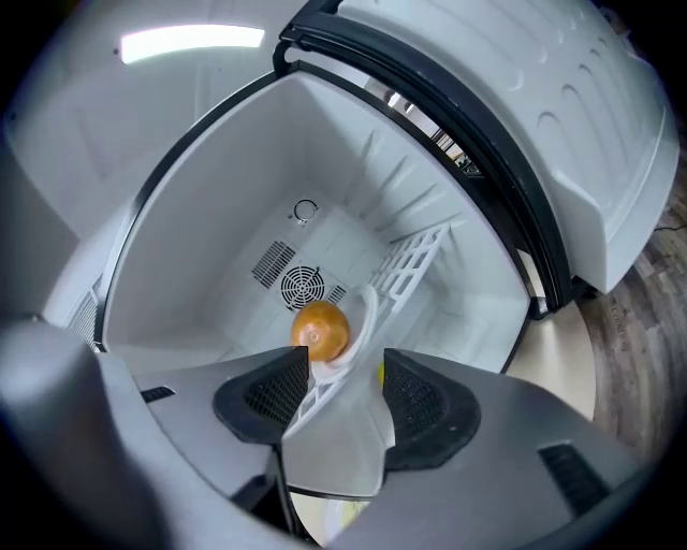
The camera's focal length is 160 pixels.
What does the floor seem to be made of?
The floor looks like wood or a wood-effect material.
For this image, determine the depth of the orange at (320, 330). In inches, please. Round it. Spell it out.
six inches
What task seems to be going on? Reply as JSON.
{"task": "reaching into an open appliance, possibly to pick up or place a round fruit"}
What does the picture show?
A gripper reaches into an open, white-lined compartment resembling a mini fridge, with a round orange fruit and a white rack inside.
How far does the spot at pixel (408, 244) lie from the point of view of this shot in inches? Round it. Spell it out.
nine inches
